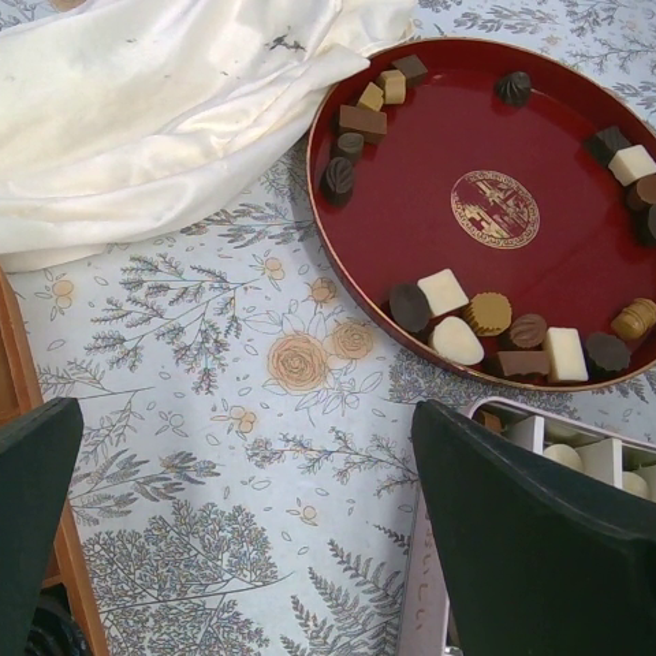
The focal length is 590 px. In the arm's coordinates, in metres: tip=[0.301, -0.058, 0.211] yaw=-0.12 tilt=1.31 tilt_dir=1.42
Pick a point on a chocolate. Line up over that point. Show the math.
Chocolate: pixel (339, 170)
Where the gripper would land: (209, 517)
Gap right in the picture ≈ 0.083 m
Gap up in the picture ≈ 0.235 m
Picture right, in the arm's axes = (cos(yaw), sin(yaw)) = (cos(-0.12), sin(-0.12)) = (0.993, -0.120)
Picture up, in the arm's axes = (-sin(yaw), cos(yaw)) = (0.120, 0.993)
Move = gap right × picture right + gap up × picture up = 0.083 × (0.993, -0.120) + 0.235 × (0.120, 0.993) = (0.111, 0.223) m
New position = tip + move = (0.301, -0.058) + (0.111, 0.223) = (0.412, 0.165) m
Length of the move = √(0.111² + 0.223²) = 0.249 m
Lined up already (within 0.02 m)? 0.249 ≥ 0.02, so no
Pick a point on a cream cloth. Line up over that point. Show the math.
Cream cloth: pixel (45, 144)
Where the gripper would land: (209, 517)
Gap right in the picture ≈ -0.116 m
Gap up in the picture ≈ 0.225 m
Picture right, in the arm's axes = (cos(yaw), sin(yaw)) = (cos(-0.12), sin(-0.12)) = (0.993, -0.120)
Picture up, in the arm's axes = (-sin(yaw), cos(yaw)) = (0.120, 0.993)
Move = gap right × picture right + gap up × picture up = -0.116 × (0.993, -0.120) + 0.225 × (0.120, 0.993) = (-0.088, 0.237) m
New position = tip + move = (0.301, -0.058) + (-0.088, 0.237) = (0.213, 0.179) m
Length of the move = √((-0.088)² + 0.237²) = 0.253 m
Lined up already (within 0.02 m)? 0.253 ≥ 0.02, so no
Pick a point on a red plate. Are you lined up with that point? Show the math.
Red plate: pixel (468, 149)
Where the gripper would land: (209, 517)
Gap right in the picture ≈ 0.193 m
Gap up in the picture ≈ 0.280 m
Picture right, in the arm's axes = (cos(yaw), sin(yaw)) = (cos(-0.12), sin(-0.12)) = (0.993, -0.120)
Picture up, in the arm's axes = (-sin(yaw), cos(yaw)) = (0.120, 0.993)
Move = gap right × picture right + gap up × picture up = 0.193 × (0.993, -0.120) + 0.280 × (0.120, 0.993) = (0.225, 0.255) m
New position = tip + move = (0.301, -0.058) + (0.225, 0.255) = (0.526, 0.197) m
Length of the move = √(0.225² + 0.255²) = 0.340 m
Lined up (within 0.02 m)? 0.340 ≥ 0.02, so no
